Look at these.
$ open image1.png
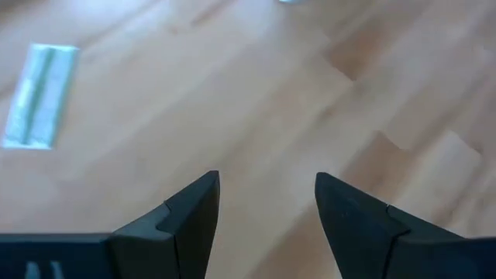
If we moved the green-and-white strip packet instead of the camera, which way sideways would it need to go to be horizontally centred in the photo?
right
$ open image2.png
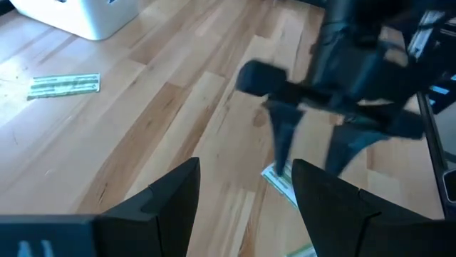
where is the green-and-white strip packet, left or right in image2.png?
left
